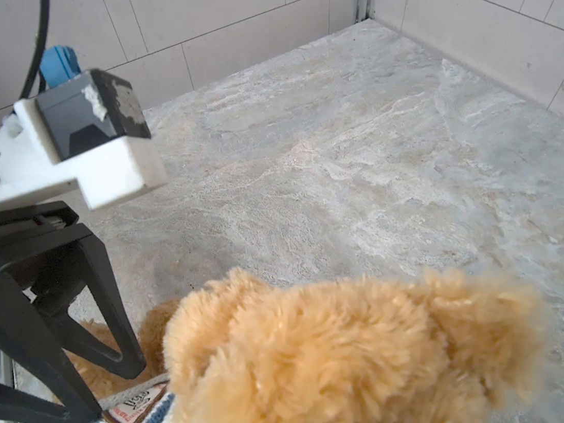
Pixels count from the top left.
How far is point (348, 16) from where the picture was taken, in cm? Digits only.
79.0
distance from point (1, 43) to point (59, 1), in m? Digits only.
0.101
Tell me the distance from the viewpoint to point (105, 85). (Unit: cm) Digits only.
13.6
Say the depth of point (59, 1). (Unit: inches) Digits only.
21.0
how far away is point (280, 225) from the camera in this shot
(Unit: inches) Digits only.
16.1
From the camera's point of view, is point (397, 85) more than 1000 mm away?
no
